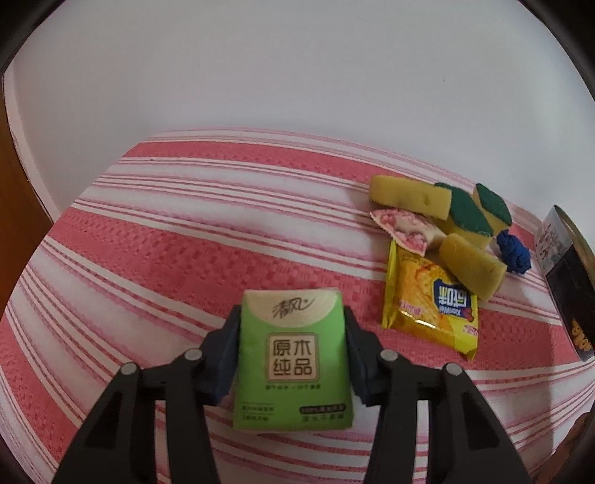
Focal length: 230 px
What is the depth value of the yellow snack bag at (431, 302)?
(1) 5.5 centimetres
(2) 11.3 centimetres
2
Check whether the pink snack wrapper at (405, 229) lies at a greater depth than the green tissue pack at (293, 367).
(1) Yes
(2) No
1
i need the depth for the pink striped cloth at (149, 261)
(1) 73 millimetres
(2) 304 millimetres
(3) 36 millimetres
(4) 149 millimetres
4
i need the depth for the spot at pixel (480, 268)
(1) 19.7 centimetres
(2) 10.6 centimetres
2
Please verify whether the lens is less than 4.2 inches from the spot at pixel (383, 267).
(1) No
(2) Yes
1
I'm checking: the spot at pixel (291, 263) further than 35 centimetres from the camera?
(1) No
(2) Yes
1
